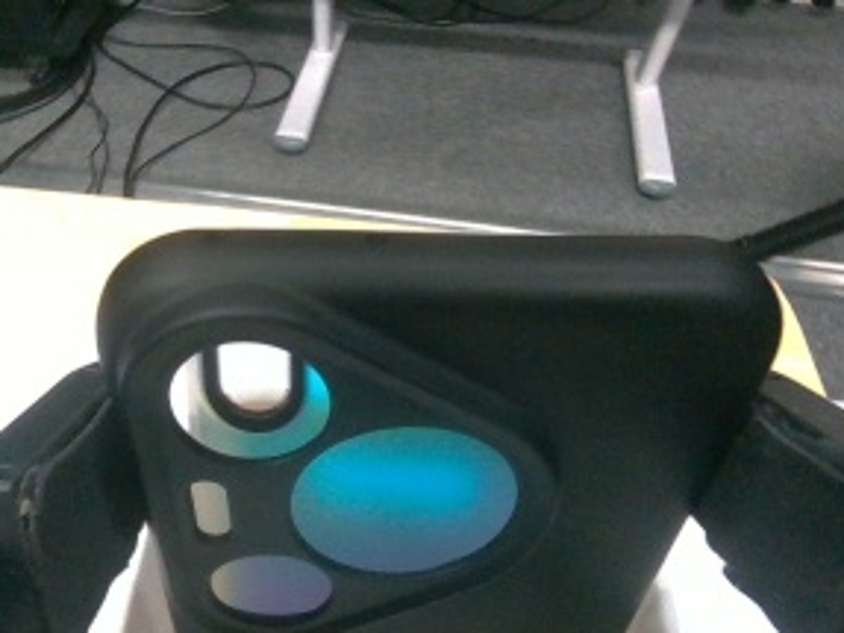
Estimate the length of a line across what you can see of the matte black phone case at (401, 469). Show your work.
Actual size ≈ 7.3 cm
Opposite edges: (142, 469), (716, 469)
Size in pixels = 716 - 142 = 574 px
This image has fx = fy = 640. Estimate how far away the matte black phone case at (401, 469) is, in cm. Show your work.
Depth = focal length * actual size / size in pixels = 640 * 7.3 / 574 = 8.1 cm
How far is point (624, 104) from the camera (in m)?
1.462
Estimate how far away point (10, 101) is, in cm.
138.0
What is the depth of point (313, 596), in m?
0.091
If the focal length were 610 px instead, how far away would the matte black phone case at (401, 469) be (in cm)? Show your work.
Depth = focal length * actual size / size in pixels = 610 * 7.3 / 574 = 7.8 cm
